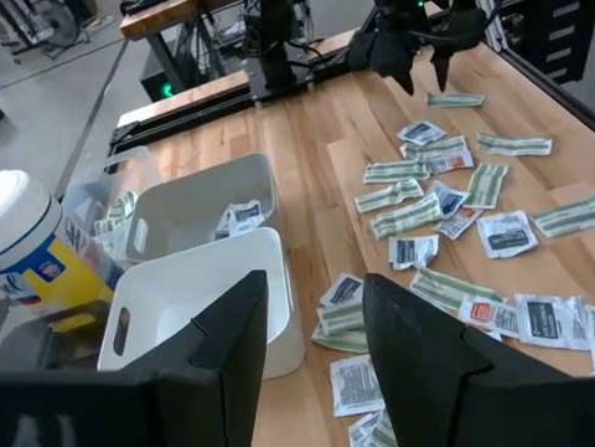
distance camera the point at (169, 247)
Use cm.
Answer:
Roughly 57 cm.
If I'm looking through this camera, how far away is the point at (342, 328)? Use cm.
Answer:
Roughly 41 cm.
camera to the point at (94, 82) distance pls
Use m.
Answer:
Roughly 3.70 m.
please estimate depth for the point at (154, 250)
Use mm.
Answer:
Roughly 538 mm.
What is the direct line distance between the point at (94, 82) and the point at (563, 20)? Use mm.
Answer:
Roughly 3922 mm.
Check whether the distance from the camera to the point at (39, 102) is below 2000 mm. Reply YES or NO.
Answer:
NO.
